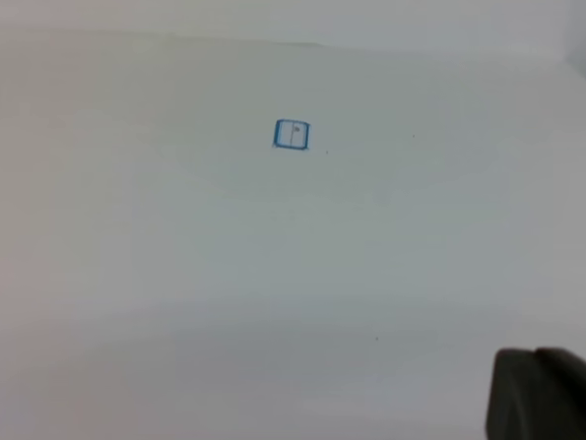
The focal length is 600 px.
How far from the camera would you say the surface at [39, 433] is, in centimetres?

The surface at [39, 433] sits about 25.2 cm away.

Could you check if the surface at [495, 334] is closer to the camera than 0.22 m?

No

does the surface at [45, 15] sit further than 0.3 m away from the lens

Yes

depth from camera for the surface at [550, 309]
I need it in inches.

About 14.1 in.

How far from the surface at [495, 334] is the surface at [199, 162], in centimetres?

Roughly 22.2 cm in a straight line.

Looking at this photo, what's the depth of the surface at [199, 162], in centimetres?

Roughly 41.8 cm from the viewpoint.

